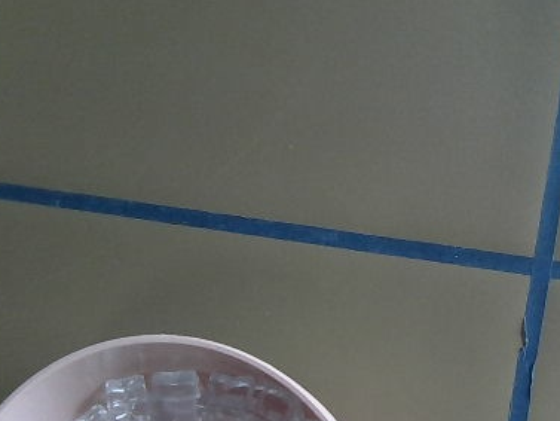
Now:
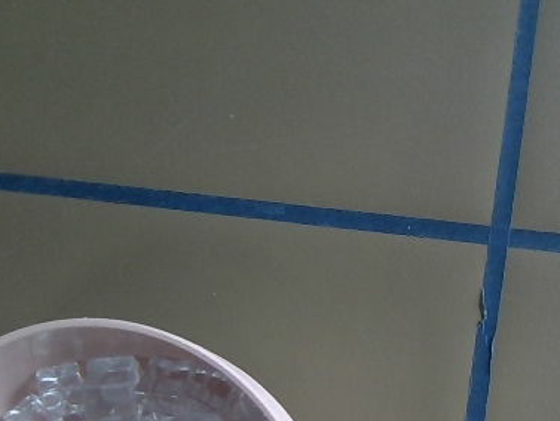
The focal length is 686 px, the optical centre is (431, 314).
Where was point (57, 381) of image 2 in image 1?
[124, 393]
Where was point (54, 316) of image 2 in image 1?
[113, 330]
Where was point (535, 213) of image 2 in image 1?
out of view
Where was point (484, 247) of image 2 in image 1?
[527, 278]
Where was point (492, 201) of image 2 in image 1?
[536, 234]
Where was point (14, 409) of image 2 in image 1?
[81, 418]
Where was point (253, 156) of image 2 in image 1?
[309, 185]
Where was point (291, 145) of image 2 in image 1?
[346, 175]
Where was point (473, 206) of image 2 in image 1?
[518, 238]
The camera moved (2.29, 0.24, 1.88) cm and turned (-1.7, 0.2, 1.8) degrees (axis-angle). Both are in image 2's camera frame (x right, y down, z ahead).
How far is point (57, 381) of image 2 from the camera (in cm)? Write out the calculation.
Match in image 1: (124, 393)
Lens distortion: small
With the camera's turn undone = (124, 393) rotated by (1.7, -0.2, -1.8) degrees = (124, 382)
Shift in x = 124 - 57 = 67 px
Pixels from centre = 124 - 431 = -307 px
Depth = (focal length · move right - pixels from centre · move ahead) / shift = (686 · 2.29 - (-307) · 1.88) / 67 = (1570.94 - (-577.16)) / 67 = 2148.1 / 67 = 32.1 cm
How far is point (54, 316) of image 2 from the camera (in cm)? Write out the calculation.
Match in image 1: (113, 330)
Lens distortion: small
With the camera's turn undone = (113, 330) rotated by (1.7, -0.2, -1.8) degrees = (111, 320)
Shift in x = 111 - 54 = 57 px
Pixels from centre = 111 - 431 = -320 px
Depth = (focal length · move right - pixels from centre · move ahead) / shift = (686 · 2.29 - (-320) · 1.88) / 57 = (1570.94 - (-601.6)) / 57 = 2172.54 / 57 = 38.1 cm
